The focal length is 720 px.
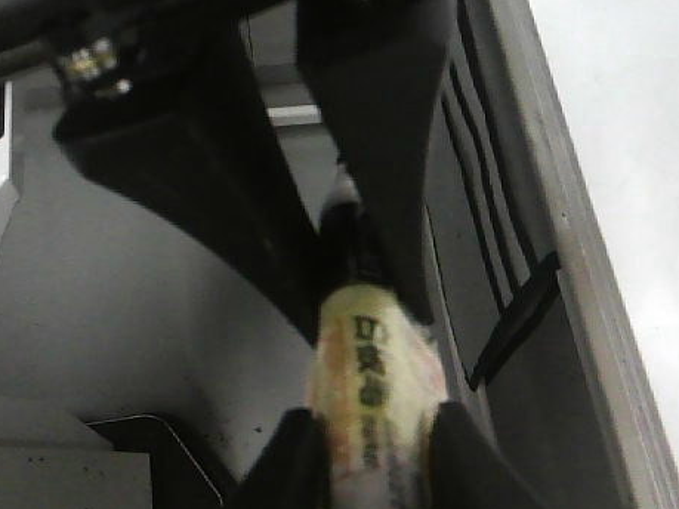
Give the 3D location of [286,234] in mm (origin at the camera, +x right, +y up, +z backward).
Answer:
(-10, 4, -135)

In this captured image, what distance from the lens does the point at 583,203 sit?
0.310 m

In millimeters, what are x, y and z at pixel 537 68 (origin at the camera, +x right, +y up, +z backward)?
(93, 87, -339)

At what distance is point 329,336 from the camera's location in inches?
5.07

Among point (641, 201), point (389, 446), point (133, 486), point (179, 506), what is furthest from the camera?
point (179, 506)

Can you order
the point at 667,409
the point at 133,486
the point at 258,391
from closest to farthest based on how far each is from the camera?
the point at 667,409 < the point at 133,486 < the point at 258,391

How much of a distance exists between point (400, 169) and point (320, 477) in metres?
0.050

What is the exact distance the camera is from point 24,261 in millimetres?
1223

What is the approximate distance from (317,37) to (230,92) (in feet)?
0.112

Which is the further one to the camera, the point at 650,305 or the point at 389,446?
the point at 650,305

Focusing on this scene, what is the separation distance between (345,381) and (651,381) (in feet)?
0.660

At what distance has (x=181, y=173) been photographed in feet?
0.373

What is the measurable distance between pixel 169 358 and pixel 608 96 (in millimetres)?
956

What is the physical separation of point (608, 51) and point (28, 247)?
3.673 ft

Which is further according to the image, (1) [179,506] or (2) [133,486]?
(1) [179,506]

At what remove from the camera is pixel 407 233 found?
0.424 ft

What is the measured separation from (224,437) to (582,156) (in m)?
0.890

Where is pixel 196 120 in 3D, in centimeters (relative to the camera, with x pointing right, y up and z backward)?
(-2.1, 2.0, -10.8)

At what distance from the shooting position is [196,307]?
1199 millimetres

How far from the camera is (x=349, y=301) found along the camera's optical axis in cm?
13.3

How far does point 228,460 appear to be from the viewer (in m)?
1.083

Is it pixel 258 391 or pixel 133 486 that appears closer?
pixel 133 486

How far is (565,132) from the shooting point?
323 millimetres
